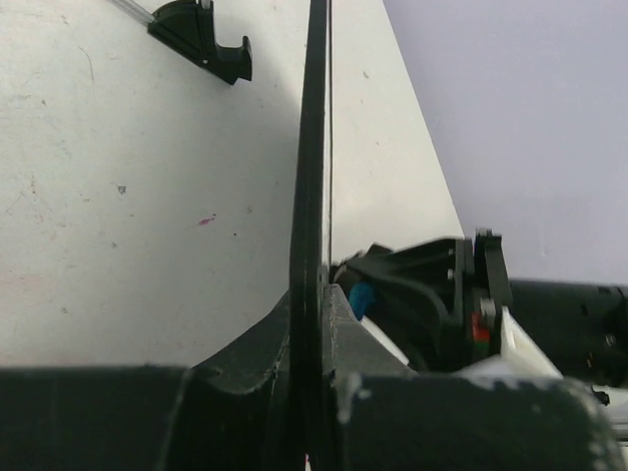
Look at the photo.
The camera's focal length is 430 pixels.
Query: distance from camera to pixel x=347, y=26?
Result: Pixel x=347, y=26 sits about 54.1 centimetres away.
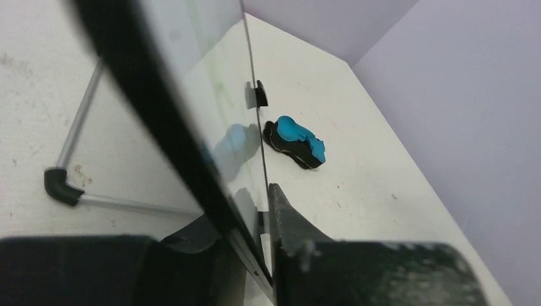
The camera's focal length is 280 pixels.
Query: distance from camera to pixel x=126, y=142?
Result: Pixel x=126, y=142 sits about 20.8 centimetres away.
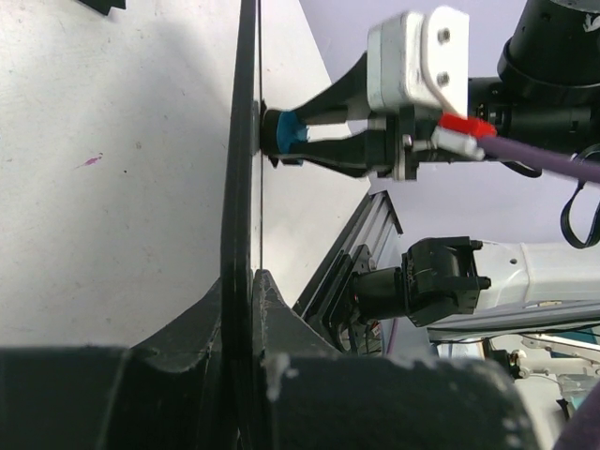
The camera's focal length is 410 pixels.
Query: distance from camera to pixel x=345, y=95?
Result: Pixel x=345, y=95 sits about 28.1 centimetres away.
